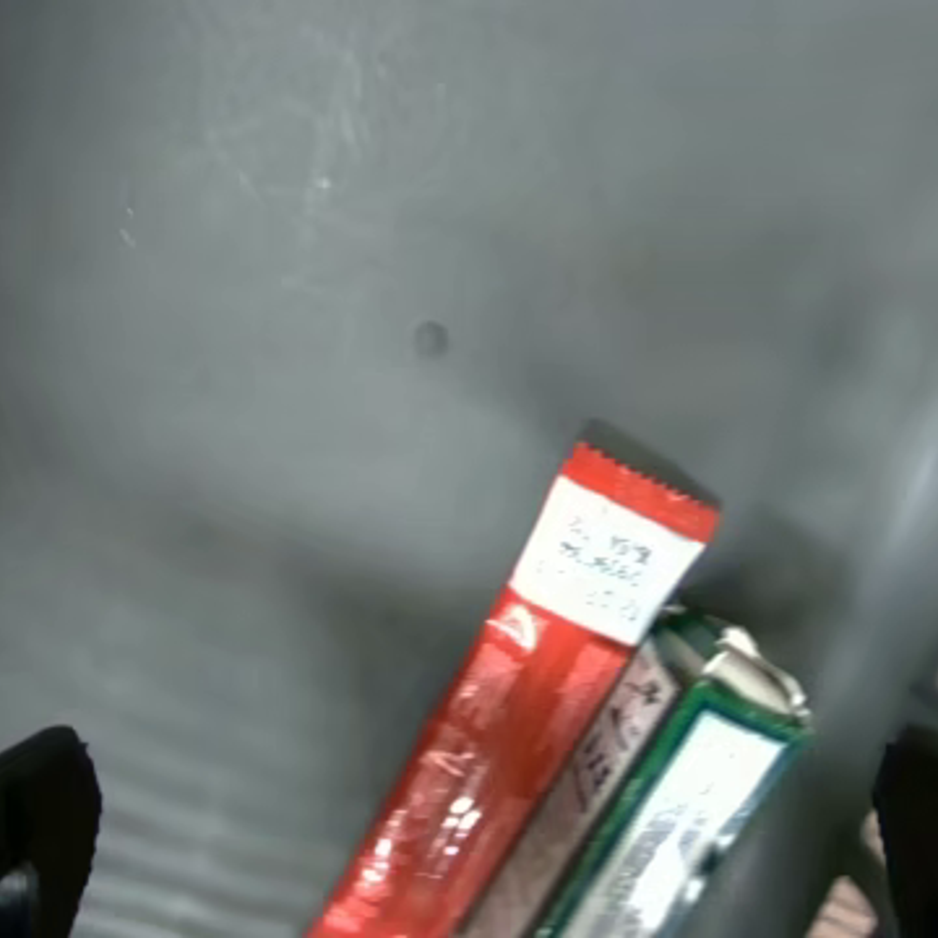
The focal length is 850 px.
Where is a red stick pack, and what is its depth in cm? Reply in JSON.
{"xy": [626, 525], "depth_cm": 17.1}
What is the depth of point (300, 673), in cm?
18.3
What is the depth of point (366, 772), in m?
0.188
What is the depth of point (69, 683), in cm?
18.5
